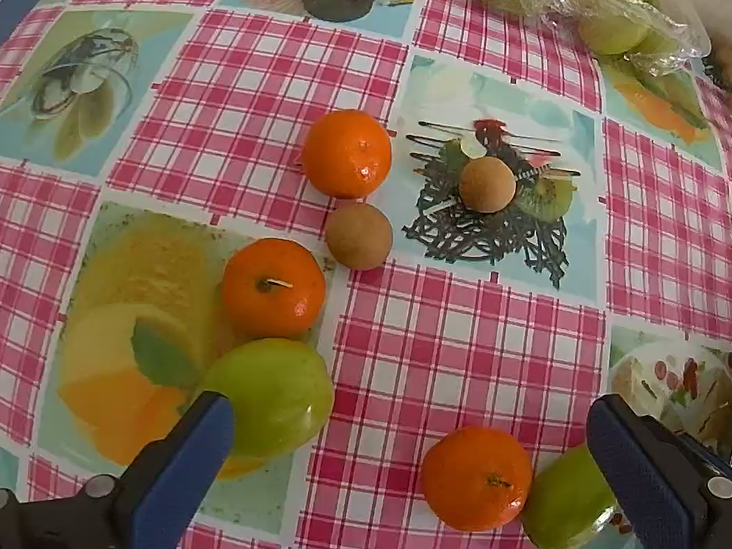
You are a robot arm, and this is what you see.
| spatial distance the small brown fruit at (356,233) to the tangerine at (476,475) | 9.6 cm |
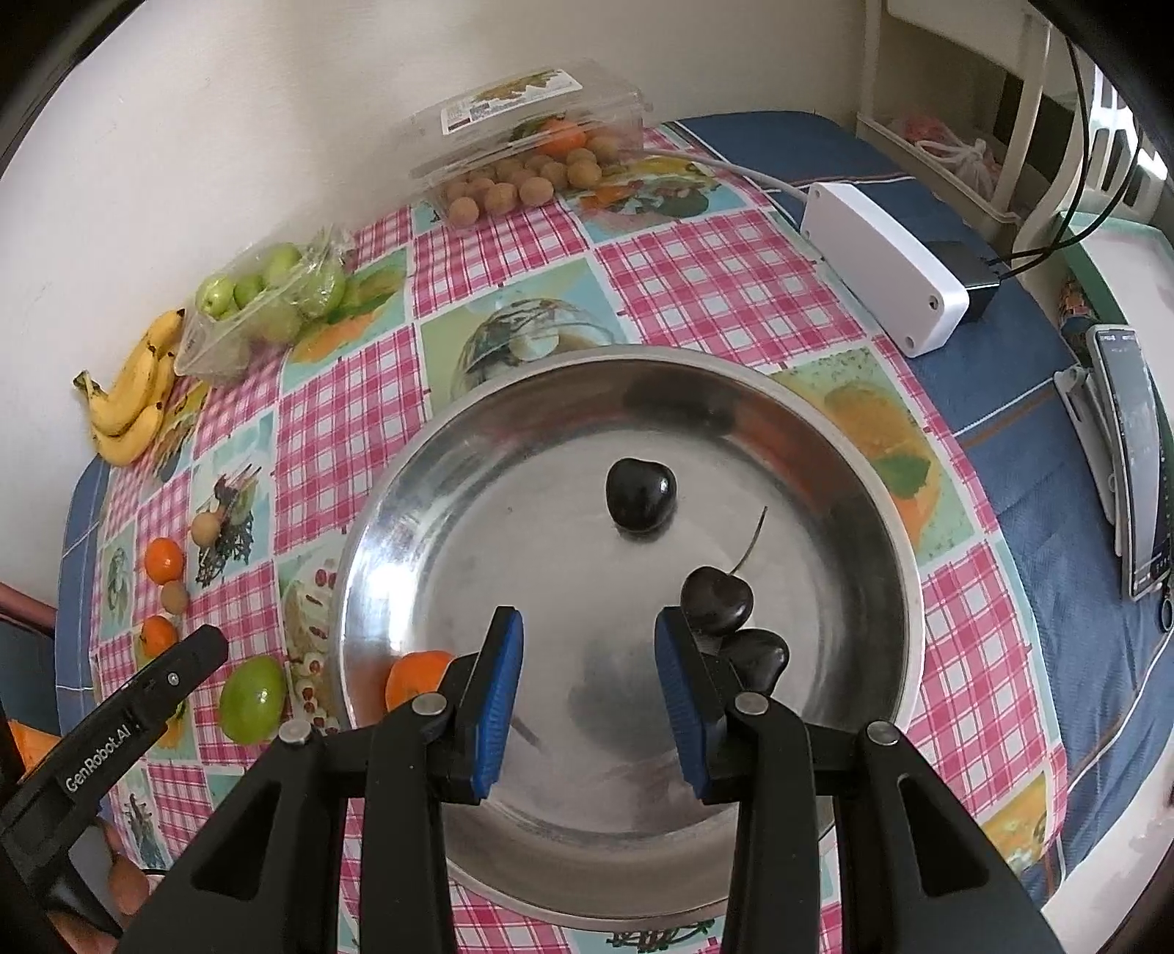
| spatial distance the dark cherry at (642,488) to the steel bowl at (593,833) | 14.4 cm |
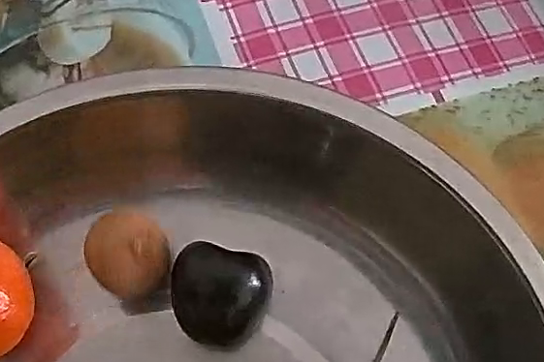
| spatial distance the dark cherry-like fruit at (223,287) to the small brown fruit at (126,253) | 3.3 cm |
